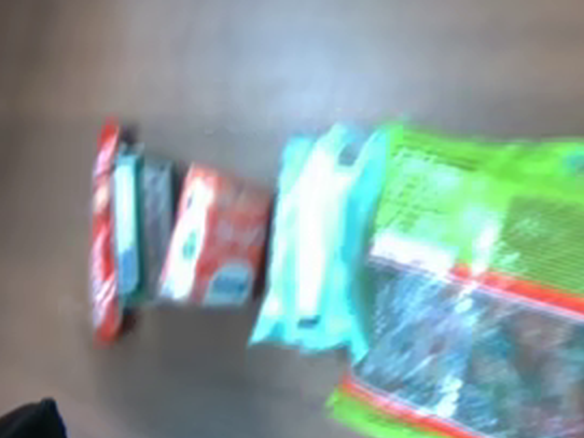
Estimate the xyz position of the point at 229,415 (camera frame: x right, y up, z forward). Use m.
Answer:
(-0.036, -0.119, 0.441)

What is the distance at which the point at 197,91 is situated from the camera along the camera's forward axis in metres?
0.49

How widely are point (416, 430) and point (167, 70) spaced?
30.7 centimetres

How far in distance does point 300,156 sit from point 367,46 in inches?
3.12

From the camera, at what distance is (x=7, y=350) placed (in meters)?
0.58

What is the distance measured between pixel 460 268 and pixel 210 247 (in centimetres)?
14.8

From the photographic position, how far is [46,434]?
0.10 m

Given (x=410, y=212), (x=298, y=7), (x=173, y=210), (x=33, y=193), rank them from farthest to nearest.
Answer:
1. (x=33, y=193)
2. (x=173, y=210)
3. (x=298, y=7)
4. (x=410, y=212)

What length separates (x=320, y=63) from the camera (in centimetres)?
43.1

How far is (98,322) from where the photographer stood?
0.50 metres

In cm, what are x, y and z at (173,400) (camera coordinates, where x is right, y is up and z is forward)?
(-7.3, -11.5, 47.0)

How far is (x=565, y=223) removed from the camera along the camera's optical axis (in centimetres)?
30.5

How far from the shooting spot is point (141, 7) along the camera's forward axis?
21.18 inches

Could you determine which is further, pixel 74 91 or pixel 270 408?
pixel 74 91

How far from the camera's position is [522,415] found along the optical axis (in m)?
0.31

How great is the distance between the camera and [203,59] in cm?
49.2

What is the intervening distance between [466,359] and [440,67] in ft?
0.53

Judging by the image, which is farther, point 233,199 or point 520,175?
point 233,199

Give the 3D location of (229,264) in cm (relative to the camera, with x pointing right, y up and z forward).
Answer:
(-3.4, -2.6, 41.9)

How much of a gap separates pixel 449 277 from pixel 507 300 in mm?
32

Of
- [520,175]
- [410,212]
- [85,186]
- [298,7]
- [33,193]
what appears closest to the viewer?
[520,175]

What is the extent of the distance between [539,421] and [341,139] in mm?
182

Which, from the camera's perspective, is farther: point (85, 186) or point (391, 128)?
point (85, 186)
